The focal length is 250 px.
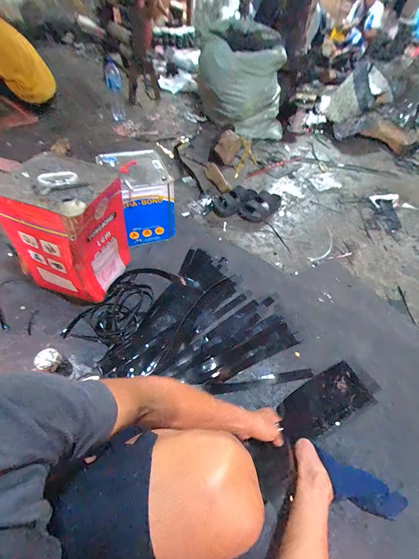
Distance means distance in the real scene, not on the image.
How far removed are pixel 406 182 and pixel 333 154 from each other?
0.466m

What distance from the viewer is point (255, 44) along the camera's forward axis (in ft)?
5.038

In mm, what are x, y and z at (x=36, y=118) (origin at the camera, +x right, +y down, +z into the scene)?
(-1213, -1129, 1733)

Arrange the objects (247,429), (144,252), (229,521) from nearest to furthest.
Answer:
(229,521), (247,429), (144,252)

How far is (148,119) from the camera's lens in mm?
1699

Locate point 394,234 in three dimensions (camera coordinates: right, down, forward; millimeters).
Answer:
(938, -226, 1251)

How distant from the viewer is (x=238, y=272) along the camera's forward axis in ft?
3.153

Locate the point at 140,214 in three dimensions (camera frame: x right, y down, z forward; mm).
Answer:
(-250, -236, 891)

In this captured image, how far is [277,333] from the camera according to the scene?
84.4 centimetres

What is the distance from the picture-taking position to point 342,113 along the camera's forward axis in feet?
5.808

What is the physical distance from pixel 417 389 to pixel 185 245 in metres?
0.901

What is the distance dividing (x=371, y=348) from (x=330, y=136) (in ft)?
5.320

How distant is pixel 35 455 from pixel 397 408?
34.01 inches

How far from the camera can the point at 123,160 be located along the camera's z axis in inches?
36.22

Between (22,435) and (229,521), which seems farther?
(229,521)

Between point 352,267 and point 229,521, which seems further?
point 352,267

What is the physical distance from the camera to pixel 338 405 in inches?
28.28

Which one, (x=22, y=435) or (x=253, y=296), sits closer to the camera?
(x=22, y=435)

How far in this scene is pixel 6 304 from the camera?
29.58 inches

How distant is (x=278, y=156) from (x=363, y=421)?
1.451 metres

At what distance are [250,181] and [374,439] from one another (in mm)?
1207

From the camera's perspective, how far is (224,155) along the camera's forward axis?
136.5 centimetres

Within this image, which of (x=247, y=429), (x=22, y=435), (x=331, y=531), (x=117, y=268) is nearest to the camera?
(x=22, y=435)
